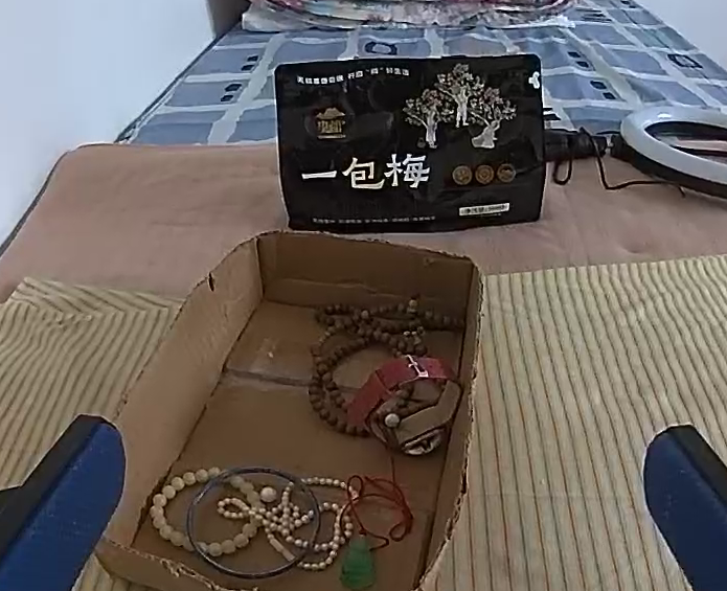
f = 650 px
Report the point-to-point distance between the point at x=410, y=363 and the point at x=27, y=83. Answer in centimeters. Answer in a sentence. The distance is about 53.6 cm.
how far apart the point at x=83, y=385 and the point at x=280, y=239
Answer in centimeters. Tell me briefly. approx 17.5 cm
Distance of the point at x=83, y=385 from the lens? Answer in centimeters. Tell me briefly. Depth: 41.5 cm.
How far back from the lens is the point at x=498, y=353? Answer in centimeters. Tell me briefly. Maybe 44.3 cm.
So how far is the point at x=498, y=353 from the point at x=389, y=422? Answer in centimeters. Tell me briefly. Somewhere around 10.9 cm.
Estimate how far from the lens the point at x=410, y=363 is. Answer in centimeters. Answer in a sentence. The point at x=410, y=363 sits about 35.1 cm away.
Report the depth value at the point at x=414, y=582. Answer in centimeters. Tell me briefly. Looks like 30.3 cm.
